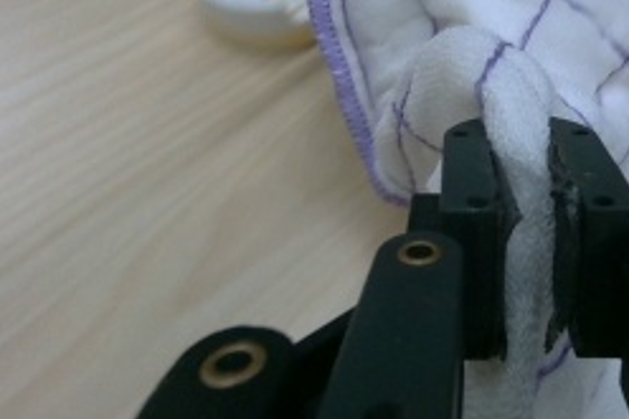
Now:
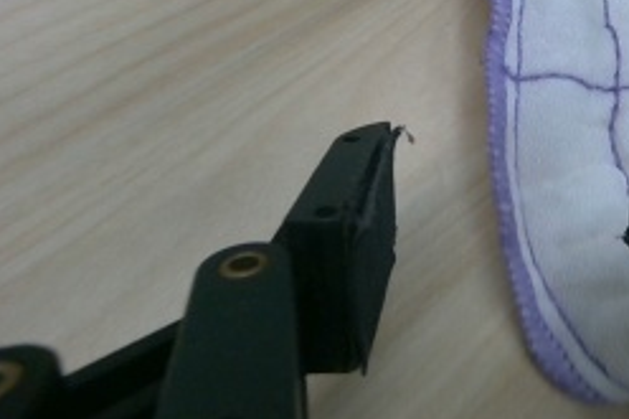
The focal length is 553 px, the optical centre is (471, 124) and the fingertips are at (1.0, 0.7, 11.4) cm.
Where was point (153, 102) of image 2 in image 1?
[80, 227]
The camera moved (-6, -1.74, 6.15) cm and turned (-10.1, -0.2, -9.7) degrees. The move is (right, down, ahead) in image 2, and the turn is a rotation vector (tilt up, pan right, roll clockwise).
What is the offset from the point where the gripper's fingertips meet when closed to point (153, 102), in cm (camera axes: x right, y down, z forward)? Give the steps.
In image 1: (80, 227)
Lens distortion: small
Corrected for the turn = (80, 227) rotated by (10.1, 0.2, 9.7) degrees = (82, 62)
Shift in x = 82 − 153 = -71 px
Pixels from centre = 82 − 471 = -389 px
Depth = (focal length × move right − pixels from centre × move ahead) ÷ shift = (553 × (-6) − (-389) × 6.15) ÷ (-71) = (-3318 − (-2392.35)) ÷ (-71) = -925.65 ÷ (-71) = 13.0 cm
Right of the camera = (x − centre x) × depth ÷ focal length = (153 − 471) × 13.0 ÷ 553 = -7.5 cm
Down from the camera = (y − centre y) × depth ÷ focal length = (102 − 124) × 13.0 ÷ 553 = -0.5 cm
From the fingertips = (right, down, depth) − fingertips = (-7.5, -0.5, 13.0) − (1.0, 0.7, 11.4) = (-8.5, -1.2, 1.6) cm
Between the fingers? no
